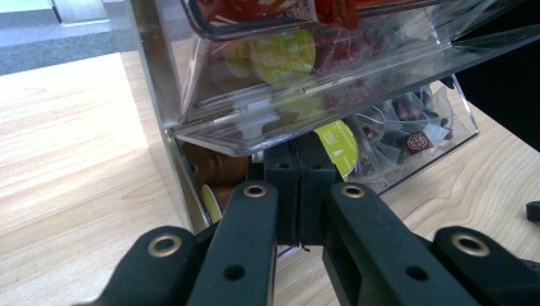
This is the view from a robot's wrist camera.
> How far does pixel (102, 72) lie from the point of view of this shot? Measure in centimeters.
Around 33.4 cm.
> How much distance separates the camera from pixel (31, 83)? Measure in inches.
Roughly 12.1 in.
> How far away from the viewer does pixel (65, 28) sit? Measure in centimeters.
Roughly 153.0 cm.
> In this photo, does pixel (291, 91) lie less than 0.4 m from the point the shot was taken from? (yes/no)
Yes.
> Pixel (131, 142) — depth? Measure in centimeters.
Roughly 28.1 cm from the viewpoint.
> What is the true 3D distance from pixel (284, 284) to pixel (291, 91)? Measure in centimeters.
Straight line: 15.4 cm.
